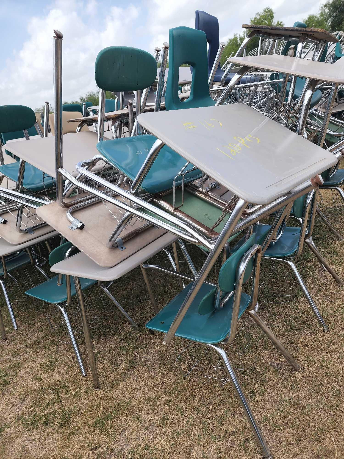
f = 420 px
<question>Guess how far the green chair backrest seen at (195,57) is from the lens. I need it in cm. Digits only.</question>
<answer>213.4</answer>
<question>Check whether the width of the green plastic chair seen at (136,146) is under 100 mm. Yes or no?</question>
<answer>no</answer>
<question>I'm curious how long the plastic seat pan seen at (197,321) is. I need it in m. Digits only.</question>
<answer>0.359</answer>
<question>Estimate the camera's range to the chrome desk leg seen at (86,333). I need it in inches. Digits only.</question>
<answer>69.1</answer>
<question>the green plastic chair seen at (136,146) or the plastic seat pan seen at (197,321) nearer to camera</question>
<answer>plastic seat pan</answer>
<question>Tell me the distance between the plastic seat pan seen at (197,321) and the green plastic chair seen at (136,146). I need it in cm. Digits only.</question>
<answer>79.0</answer>
